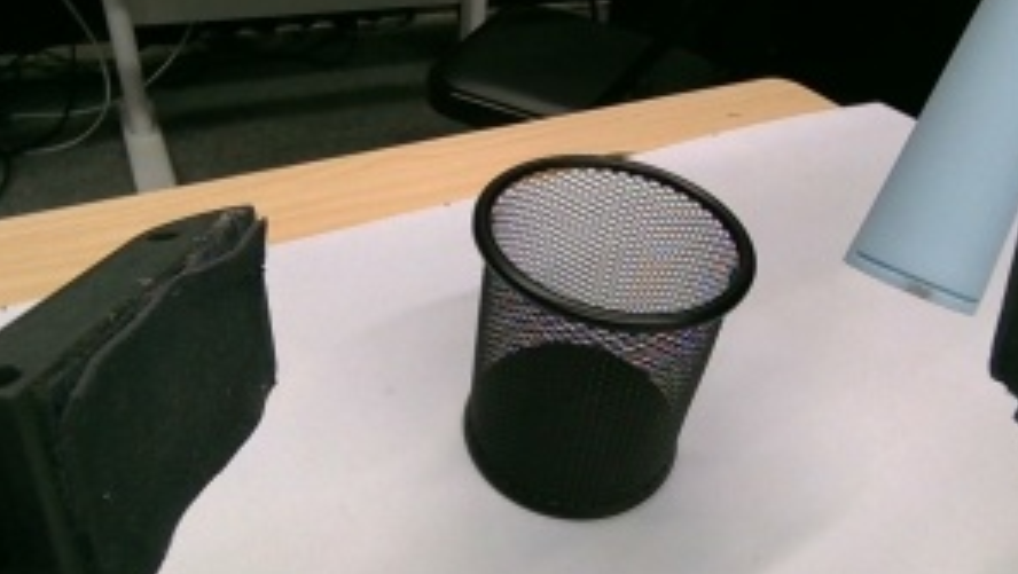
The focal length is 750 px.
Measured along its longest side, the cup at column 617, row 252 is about 13 cm.
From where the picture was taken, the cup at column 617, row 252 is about 29 cm away.
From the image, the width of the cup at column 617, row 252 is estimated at 7 cm.
